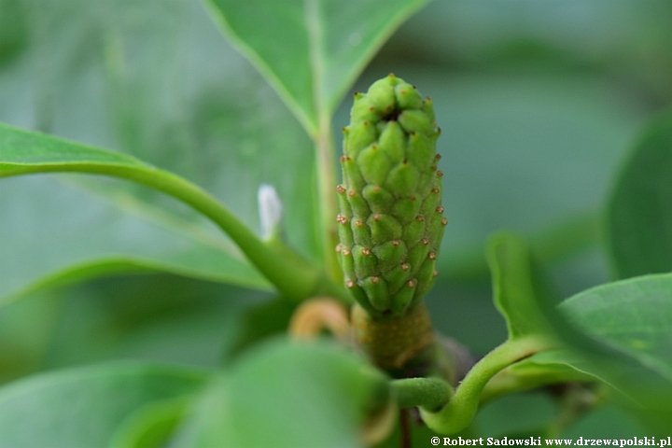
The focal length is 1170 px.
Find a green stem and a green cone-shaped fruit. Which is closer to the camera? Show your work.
Green stem: pixel (327, 200), depth ≈ 22.2 cm
Green cone-shaped fruit: pixel (390, 198), depth ≈ 16.7 cm
Compare the depths: 16.7 < 22.2
Closer: green cone-shaped fruit
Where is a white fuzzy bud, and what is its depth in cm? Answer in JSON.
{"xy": [270, 211], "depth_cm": 20.9}
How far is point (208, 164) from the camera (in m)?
0.264
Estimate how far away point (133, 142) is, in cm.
26.3
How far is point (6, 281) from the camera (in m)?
0.239
